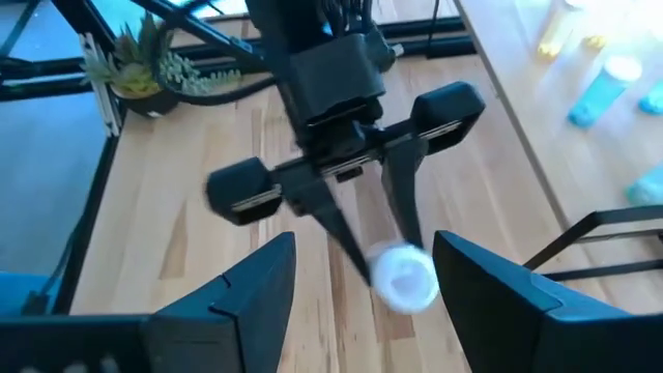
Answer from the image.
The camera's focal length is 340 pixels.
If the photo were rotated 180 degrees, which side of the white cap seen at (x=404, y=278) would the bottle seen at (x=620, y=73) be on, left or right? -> left
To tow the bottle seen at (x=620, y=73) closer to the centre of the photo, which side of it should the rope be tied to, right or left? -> left
